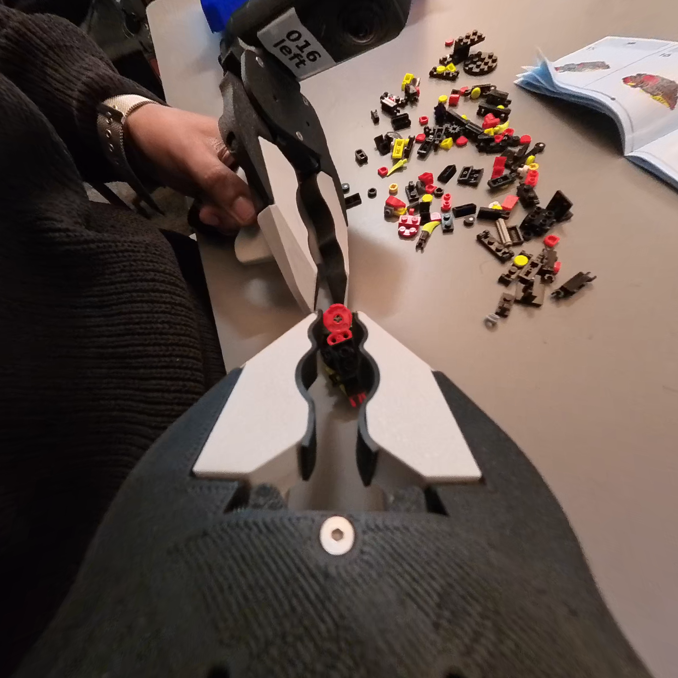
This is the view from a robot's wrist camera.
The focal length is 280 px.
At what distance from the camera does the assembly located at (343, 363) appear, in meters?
~0.162 meters
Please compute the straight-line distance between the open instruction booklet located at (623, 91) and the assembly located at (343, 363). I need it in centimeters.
~30.0 centimeters
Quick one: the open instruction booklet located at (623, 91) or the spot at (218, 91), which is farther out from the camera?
the spot at (218, 91)
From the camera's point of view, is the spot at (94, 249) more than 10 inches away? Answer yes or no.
no
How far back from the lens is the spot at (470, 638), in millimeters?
~39 millimeters
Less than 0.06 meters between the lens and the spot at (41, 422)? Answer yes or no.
no
